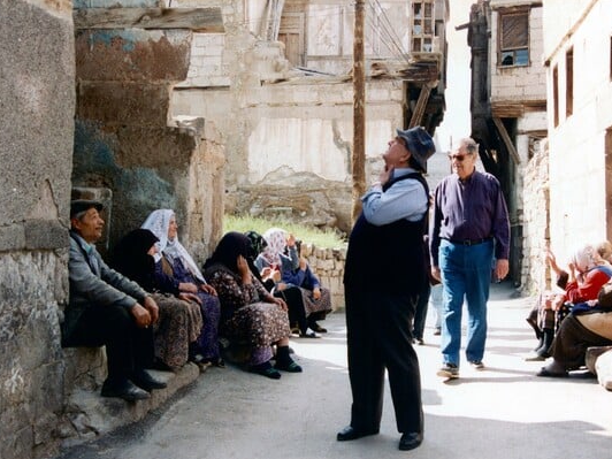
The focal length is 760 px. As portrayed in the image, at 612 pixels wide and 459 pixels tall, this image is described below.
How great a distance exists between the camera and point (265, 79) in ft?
63.4

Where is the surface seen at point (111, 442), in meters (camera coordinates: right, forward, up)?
(-1.06, 4.16, -1.16)

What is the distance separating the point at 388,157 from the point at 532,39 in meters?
20.3

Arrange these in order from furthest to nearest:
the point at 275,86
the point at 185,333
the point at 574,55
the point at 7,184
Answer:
the point at 275,86
the point at 574,55
the point at 185,333
the point at 7,184

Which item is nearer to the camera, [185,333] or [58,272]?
[58,272]

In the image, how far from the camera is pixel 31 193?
3895 mm

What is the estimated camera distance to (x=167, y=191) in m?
6.50

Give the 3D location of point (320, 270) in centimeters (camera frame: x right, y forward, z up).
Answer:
(25, 1334, -73)

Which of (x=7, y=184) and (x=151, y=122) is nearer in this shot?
(x=7, y=184)

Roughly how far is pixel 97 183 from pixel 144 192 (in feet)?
1.33

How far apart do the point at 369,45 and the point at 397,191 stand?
16.9 metres

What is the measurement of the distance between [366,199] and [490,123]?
78.1ft

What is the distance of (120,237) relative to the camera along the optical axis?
6.49m

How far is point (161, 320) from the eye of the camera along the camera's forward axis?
5.20 metres

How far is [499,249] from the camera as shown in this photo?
595 cm

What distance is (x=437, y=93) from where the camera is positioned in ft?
78.3

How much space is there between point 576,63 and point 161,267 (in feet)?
25.6

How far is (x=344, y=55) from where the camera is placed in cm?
2114

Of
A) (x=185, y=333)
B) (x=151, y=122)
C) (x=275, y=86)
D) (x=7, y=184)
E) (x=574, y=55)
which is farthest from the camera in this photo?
(x=275, y=86)

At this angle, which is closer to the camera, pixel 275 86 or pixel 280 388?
pixel 280 388

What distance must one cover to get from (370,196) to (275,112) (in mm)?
15514

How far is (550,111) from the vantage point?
13.5 m

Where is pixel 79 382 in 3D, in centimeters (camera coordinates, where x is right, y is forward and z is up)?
(-131, 443, -89)
